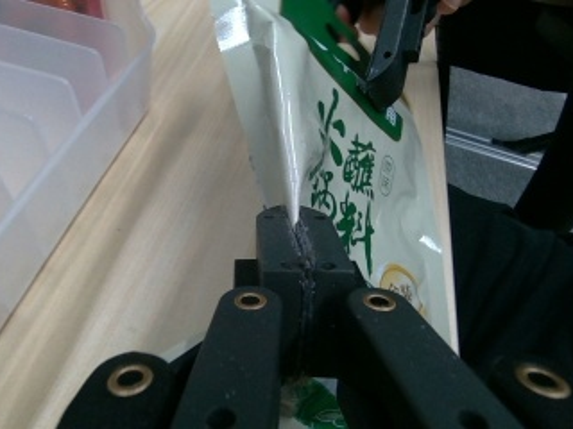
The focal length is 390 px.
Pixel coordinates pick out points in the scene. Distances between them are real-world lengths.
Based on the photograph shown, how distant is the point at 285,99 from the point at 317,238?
0.037 meters

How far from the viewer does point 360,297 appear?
2.93 inches

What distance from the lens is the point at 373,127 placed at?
0.182 metres

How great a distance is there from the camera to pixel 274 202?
0.110 metres

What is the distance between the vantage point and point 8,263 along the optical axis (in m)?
0.131

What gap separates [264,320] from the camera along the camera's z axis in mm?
65

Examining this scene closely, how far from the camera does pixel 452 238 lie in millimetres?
320

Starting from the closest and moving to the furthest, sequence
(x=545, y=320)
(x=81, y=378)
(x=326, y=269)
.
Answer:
(x=326, y=269) → (x=81, y=378) → (x=545, y=320)

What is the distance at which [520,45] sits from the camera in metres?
1.382

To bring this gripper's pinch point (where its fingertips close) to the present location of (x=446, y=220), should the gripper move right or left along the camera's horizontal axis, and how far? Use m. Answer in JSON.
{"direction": "right", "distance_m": 0.091}

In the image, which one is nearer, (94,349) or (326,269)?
(326,269)

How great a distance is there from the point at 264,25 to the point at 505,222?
0.307m

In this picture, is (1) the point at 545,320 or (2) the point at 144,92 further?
(1) the point at 545,320

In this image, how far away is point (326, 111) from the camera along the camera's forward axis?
0.146m

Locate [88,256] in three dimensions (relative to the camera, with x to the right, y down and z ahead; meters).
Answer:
(-0.093, 0.020, 0.176)

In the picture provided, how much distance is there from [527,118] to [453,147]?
17.56 inches

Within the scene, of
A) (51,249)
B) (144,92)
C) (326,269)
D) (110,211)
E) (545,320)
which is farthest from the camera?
(545,320)

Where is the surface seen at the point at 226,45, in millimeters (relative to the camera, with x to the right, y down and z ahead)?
(-16, -46, 104)

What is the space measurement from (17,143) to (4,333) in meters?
0.079

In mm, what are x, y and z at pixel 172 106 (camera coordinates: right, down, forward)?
(-75, -72, 252)

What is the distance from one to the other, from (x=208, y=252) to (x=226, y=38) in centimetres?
11.1

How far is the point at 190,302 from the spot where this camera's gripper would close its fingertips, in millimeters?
79

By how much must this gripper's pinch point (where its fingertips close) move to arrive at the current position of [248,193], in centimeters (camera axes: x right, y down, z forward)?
(-2.2, -1.9, 10.3)

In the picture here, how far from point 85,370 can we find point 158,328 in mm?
32

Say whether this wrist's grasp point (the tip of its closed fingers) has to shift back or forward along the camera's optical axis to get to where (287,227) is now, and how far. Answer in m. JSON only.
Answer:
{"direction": "back", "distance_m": 0.018}

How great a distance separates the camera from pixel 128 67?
18.9 centimetres

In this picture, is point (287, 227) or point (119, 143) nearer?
point (287, 227)
